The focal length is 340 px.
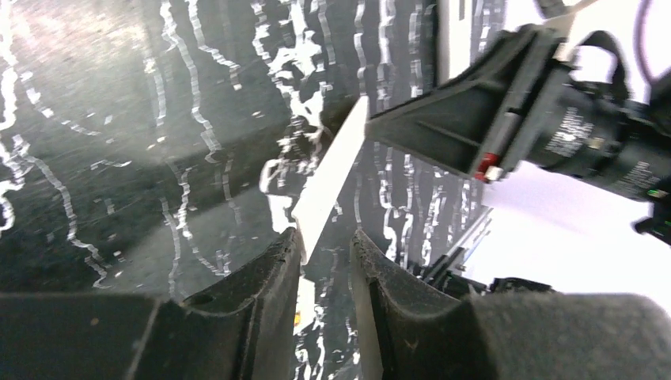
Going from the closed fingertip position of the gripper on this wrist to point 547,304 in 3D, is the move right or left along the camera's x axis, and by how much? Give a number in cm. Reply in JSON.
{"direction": "right", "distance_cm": 2.4}

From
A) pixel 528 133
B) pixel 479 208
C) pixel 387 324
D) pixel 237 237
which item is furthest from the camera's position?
pixel 479 208

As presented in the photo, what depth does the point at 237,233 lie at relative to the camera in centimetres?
19.0

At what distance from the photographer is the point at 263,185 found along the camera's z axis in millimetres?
199

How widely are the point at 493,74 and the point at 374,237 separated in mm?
173

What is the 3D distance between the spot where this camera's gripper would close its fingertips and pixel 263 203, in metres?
0.065

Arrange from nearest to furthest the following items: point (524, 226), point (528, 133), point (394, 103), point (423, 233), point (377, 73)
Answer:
point (528, 133)
point (377, 73)
point (394, 103)
point (423, 233)
point (524, 226)

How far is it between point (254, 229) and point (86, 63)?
0.112 meters

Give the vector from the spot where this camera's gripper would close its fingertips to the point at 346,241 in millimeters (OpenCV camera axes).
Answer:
(16, 23, 135)

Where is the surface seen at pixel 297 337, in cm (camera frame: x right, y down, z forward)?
(-2.4, 10.7, 25.3)

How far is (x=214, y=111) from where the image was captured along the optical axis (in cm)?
16.5

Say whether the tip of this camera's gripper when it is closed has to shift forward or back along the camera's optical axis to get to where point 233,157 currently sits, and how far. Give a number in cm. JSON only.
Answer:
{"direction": "forward", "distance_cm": 2.9}

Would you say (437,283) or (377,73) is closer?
(377,73)

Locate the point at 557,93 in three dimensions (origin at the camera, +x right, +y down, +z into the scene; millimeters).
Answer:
(138, -61, 205)

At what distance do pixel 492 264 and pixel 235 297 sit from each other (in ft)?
2.631

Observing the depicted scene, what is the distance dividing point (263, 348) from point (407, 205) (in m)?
0.316

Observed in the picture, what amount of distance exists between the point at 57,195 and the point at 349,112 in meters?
0.185

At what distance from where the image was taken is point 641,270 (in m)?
0.596

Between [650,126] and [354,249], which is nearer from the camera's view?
[354,249]

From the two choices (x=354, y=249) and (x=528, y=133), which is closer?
(x=354, y=249)

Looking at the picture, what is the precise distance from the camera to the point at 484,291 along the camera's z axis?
478 mm

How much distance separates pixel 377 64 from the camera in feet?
0.898

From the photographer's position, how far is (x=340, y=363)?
1.043ft

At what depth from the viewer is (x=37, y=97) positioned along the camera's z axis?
0.365 feet

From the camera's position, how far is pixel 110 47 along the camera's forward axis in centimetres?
12.5

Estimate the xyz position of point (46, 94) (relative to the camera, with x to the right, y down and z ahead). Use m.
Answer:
(-0.095, -0.033, 0.113)

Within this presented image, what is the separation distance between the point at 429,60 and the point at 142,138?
0.299 metres
